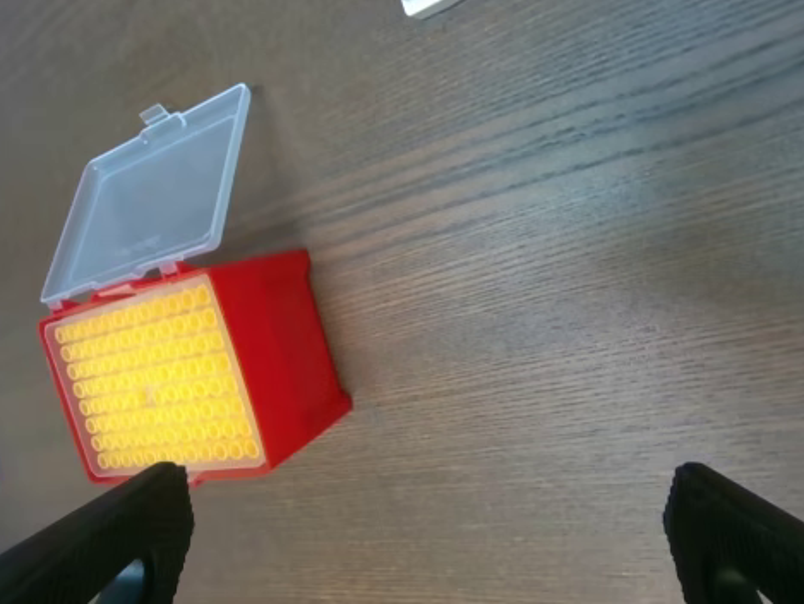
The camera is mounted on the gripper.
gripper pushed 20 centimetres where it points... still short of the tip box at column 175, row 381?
no
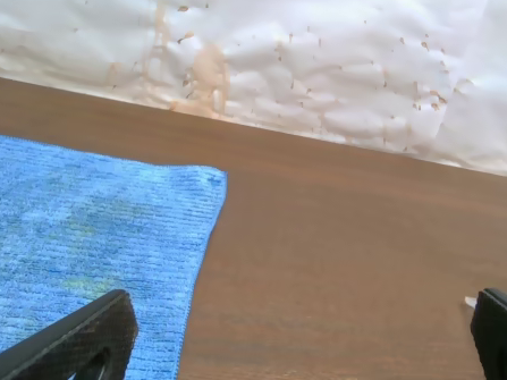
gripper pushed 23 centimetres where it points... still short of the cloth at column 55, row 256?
no
